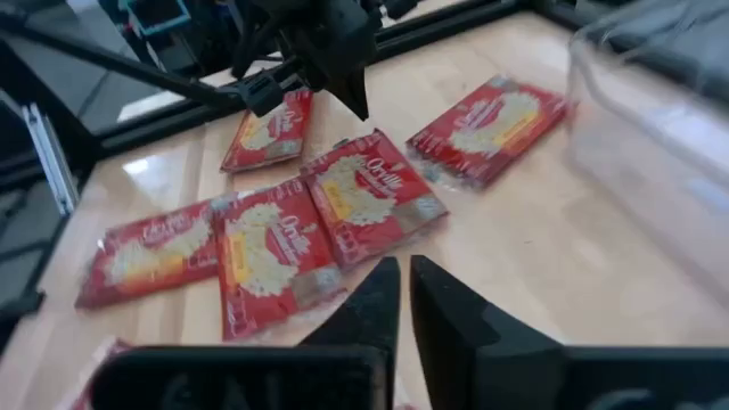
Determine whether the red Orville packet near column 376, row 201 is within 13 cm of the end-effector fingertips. No.
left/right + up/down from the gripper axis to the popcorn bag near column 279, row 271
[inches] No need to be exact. 3 in left, 4 in down.
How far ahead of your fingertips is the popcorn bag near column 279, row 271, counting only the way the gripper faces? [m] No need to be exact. Approx. 0.18 m.
